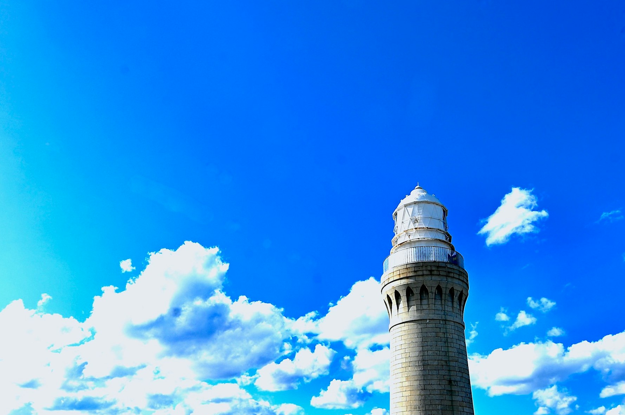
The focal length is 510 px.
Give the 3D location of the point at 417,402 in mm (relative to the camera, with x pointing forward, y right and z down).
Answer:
(17731, 3919, 7512)

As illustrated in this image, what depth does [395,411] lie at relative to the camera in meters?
18.2

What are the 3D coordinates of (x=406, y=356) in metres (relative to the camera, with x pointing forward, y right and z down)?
(18.71, 3.66, 6.05)

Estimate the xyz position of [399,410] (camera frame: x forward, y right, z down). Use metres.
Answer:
(18.00, 3.33, 7.95)

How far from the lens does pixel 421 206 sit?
2223 cm

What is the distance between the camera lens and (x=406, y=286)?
19663mm

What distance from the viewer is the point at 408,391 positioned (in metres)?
18.1

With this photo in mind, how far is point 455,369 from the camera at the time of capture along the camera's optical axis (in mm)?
18249

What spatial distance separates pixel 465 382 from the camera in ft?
59.9

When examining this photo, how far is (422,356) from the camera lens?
60.5 ft

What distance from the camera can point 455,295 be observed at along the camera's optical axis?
64.6 ft

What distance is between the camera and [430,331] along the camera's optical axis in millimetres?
18799
